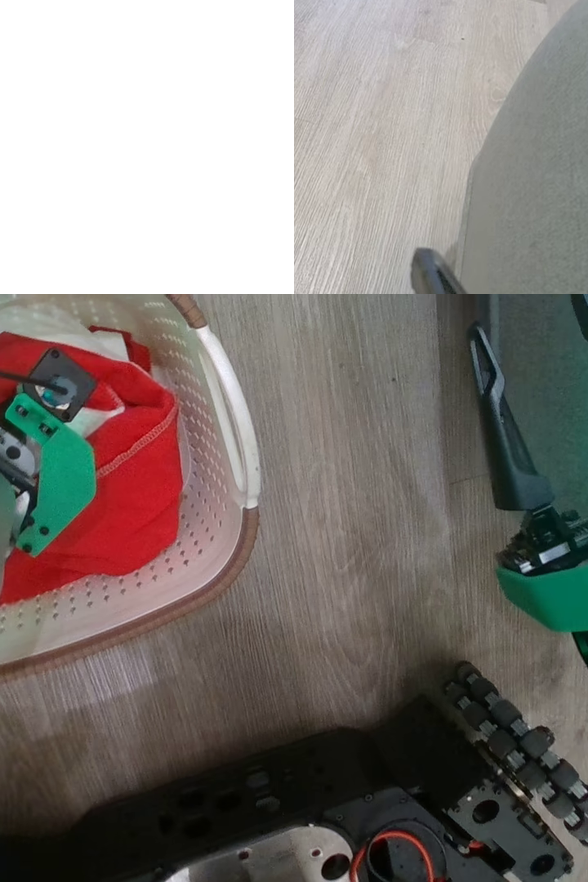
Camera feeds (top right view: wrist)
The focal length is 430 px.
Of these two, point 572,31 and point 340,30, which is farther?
point 340,30

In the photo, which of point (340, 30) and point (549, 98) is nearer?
point (549, 98)

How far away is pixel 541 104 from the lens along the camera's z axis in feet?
1.007

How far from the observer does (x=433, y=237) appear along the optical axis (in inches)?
19.88

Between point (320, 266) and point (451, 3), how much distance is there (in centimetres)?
68.7

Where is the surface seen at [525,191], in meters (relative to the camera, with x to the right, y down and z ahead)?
(0.046, 0.026, 0.268)

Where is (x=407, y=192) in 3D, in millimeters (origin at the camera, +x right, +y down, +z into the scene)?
(-40, 56, 546)

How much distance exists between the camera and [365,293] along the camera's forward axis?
42.6 cm

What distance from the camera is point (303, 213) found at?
472 millimetres

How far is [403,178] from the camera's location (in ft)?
1.836

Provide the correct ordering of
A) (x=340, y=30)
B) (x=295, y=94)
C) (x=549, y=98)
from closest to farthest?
(x=549, y=98)
(x=295, y=94)
(x=340, y=30)

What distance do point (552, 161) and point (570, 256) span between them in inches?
2.72

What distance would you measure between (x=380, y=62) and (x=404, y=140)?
18.6cm

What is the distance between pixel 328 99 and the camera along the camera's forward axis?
24.76 inches

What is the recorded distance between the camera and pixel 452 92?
73.2cm

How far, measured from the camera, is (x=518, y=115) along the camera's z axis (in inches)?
13.47

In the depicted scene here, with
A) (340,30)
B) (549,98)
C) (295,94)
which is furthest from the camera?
(340,30)

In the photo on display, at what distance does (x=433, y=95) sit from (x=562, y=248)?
524mm

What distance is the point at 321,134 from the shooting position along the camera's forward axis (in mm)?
572

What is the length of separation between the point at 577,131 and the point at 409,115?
1.412 ft

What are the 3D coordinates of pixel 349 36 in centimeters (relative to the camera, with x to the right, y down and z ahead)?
(-15.7, -19.3, 76.7)

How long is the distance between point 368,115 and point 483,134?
0.167 m

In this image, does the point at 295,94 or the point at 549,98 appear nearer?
the point at 549,98
